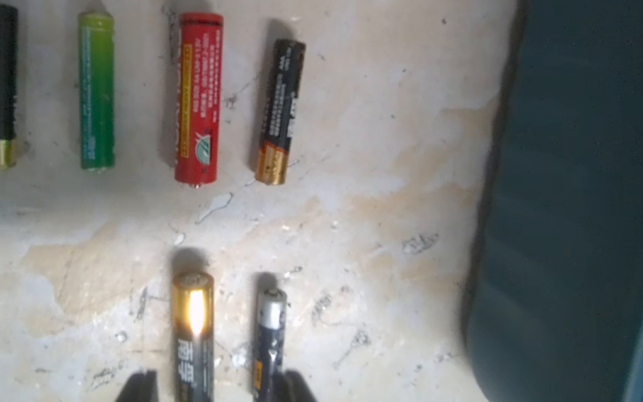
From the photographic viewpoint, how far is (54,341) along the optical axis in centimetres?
13.1

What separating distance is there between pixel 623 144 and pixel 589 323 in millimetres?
42

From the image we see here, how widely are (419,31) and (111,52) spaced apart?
0.103 meters

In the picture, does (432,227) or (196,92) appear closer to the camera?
(196,92)

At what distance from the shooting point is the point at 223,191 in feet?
0.459

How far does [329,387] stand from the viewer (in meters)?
0.177

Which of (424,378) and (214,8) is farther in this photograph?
(424,378)

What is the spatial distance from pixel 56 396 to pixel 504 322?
0.152 meters

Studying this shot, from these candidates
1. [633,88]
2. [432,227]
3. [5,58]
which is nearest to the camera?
[5,58]

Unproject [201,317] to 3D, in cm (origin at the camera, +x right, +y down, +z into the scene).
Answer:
(-3.9, 3.5, 13.6)

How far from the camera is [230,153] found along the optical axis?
0.450 ft

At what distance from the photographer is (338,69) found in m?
0.144

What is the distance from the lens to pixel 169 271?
0.140 m

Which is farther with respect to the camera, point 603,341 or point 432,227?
point 432,227

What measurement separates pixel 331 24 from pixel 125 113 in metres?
0.072

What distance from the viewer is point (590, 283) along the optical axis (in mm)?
127

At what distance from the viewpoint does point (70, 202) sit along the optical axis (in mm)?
121

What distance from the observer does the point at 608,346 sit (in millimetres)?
121

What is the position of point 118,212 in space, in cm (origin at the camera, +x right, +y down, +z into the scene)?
(-6.6, 0.4, 12.8)

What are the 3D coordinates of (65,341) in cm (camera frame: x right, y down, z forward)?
(-8.6, 4.5, 13.2)

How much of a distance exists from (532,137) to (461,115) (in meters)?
0.024

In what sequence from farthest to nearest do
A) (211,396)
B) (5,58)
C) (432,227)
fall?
(432,227) → (211,396) → (5,58)
